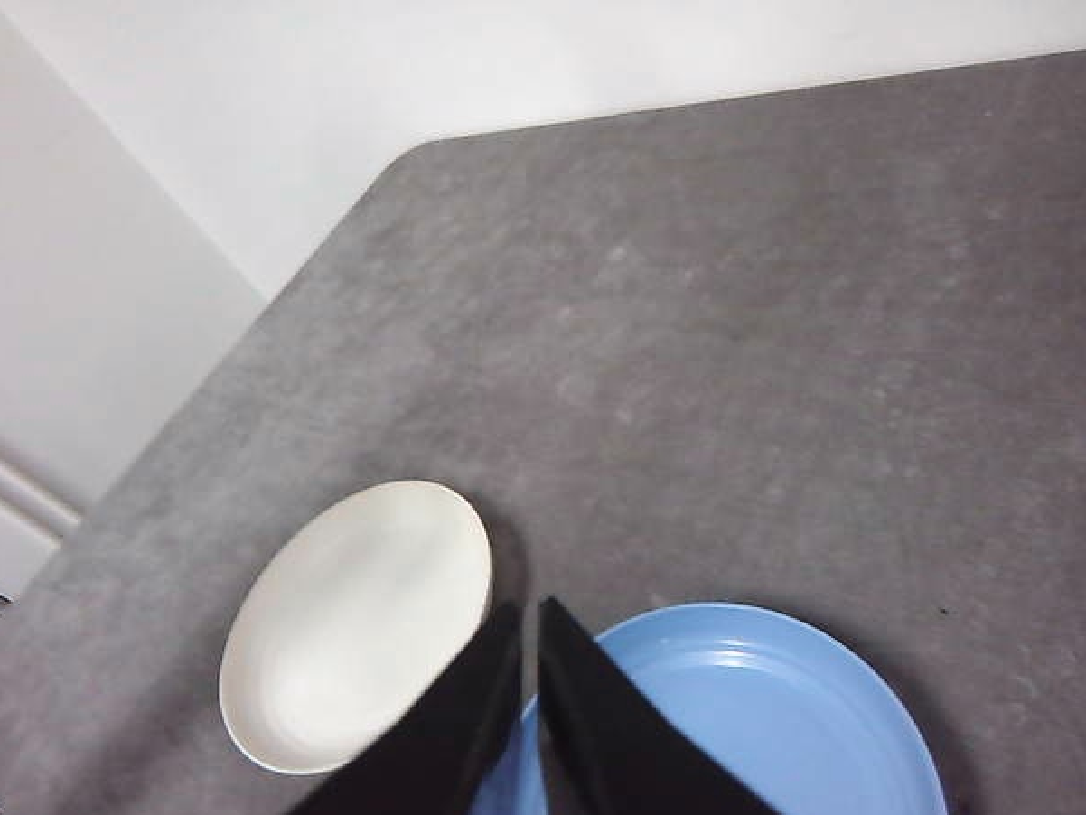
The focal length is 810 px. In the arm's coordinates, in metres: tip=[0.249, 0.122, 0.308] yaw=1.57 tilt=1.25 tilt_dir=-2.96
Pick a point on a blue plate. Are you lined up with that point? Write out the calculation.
Blue plate: at (770, 694)
Spot straight below the gripper: below the picture
Error right in the picture ≈ -0.015 m
Error up in the picture ≈ 0.129 m
Picture right, in the arm's axes = (cos(yaw), sin(yaw)) = (cos(1.57), sin(1.57)) = (0.001, 1.000)
Picture up, in the arm's axes = (-sin(yaw), cos(yaw)) = (-1.000, 0.001)
Move = error right · picture right + error up · picture up = -0.015 · (0.001, 1.000) + 0.129 · (-1.000, 0.001) = (-0.129, -0.015) m
New position = tip + move = (0.249, 0.122) + (-0.129, -0.015) = (0.120, 0.107) m
Length of the move = √((-0.129)² + (-0.015)²) = 0.130 m
Lined up (within 0.02 m)? 0.130 ≥ 0.02, so no
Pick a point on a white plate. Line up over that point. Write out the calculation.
White plate: at (364, 606)
Spot straight below the gripper: below the picture
Error right in the picture ≈ -0.261 m
Error up in the picture ≈ 0.252 m
Picture right, in the arm's axes = (cos(yaw), sin(yaw)) = (cos(1.57), sin(1.57)) = (0.001, 1.000)
Picture up, in the arm's axes = (-sin(yaw), cos(yaw)) = (-1.000, 0.001)
Move = error right · picture right + error up · picture up = -0.261 · (0.001, 1.000) + 0.252 · (-1.000, 0.001) = (-0.252, -0.261) m
New position = tip + move = (0.249, 0.122) + (-0.252, -0.261) = (-0.003, -0.139) m
Length of the move = √((-0.252)² + (-0.261)²) = 0.363 m
Already lined up (within 0.02 m)? 0.363 ≥ 0.02, so no
